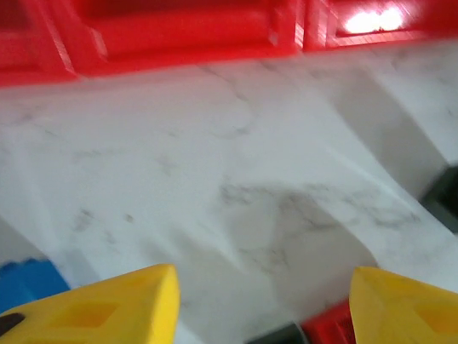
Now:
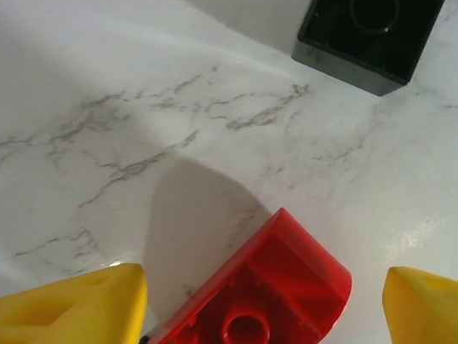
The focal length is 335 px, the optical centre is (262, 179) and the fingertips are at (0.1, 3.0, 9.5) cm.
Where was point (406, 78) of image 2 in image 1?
out of view
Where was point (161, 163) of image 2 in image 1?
[335, 228]
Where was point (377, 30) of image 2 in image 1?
out of view
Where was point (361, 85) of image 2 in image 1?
[446, 223]
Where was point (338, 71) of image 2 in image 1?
[439, 215]
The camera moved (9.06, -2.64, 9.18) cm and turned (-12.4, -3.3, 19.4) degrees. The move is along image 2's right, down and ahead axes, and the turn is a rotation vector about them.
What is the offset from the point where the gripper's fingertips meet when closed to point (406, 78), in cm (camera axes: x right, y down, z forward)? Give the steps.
In image 1: out of view, so can't triangulate
Estimated depth ≈ 8.5 cm
Right of the camera = (x - centre x) * depth / focal length = (406 - 262) * 8.5 / 335 = 3.7 cm
Down from the camera = (y - centre y) * depth / focal length = (78 - 179) * 8.5 / 335 = -2.6 cm
Offset = (right, down, depth) - fingertips = (3.7, -2.6, 8.5) - (0.1, 3.0, 9.5) = (3.6, -5.6, -1.0) cm
Would closing now pinch that exact spot? no
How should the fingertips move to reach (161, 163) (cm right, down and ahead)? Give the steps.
In image 1: (335, 228)
Lens distortion: small
With the camera's turn undone = (335, 228) rotated by (12.4, 3.3, -19.4) degrees = (355, 126)
Disparity in x = 355 - 161 = 194 px
Pixels from centre = 355 - 262 = 93 px
Depth = (focal length * move right - pixels from centre * move ahead) / disparity = (335 * 9.06 - 93 * 9.18) / 194 = (3035.1 - 853.74) / 194 = 2181.36 / 194 = 11.2 cm
Right of the camera = (x - centre x) * depth / focal length = (161 - 262) * 11.2 / 335 = -3.4 cm
Down from the camera = (y - centre y) * depth / focal length = (163 - 179) * 11.2 / 335 = -0.5 cm
Offset = (right, down, depth) - fingertips = (-3.4, -0.5, 11.2) - (0.1, 3.0, 9.5) = (-3.5, -3.5, 1.7) cm
Would closing now pinch that exact spot? no
